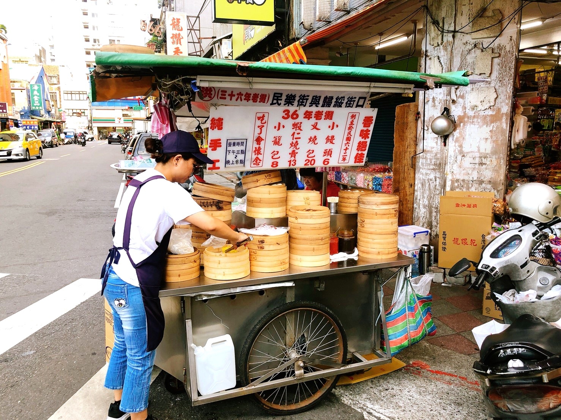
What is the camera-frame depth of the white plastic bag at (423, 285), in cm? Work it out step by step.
Opposite edges: (410, 279), (432, 279)
True size parallel to the image plane ≈ 19.8 cm
Size in the image = 432 − 410 = 22 px
Focal length ≈ 400 px
Distance from the camera = focal length × true size / size in the image = 400 × 19.8 / 22 = 360.0 cm
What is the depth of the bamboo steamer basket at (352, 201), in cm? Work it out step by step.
Opposite edges: (338, 192), (374, 192)
True size parallel to the image plane ≈ 34.9 cm
Size in the image = 374 − 338 = 36 px
Distance from the camera = focal length × true size / size in the image = 400 × 34.9 / 36 = 387.8 cm
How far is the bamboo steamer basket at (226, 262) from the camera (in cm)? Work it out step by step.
Opposite edges: (203, 262), (249, 262)
True size parallel to the image plane ≈ 33.7 cm
Size in the image = 249 − 203 = 46 px
Distance from the camera = focal length × true size / size in the image = 400 × 33.7 / 46 = 293.0 cm
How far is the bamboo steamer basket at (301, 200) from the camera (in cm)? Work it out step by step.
Opposite edges: (286, 202), (320, 200)
True size parallel to the image plane ≈ 31.4 cm
Size in the image = √((320 − 286)² + (202 − 200)²) = 34 px
Distance from the camera = focal length × true size / size in the image = 400 × 31.4 / 34 = 369.4 cm
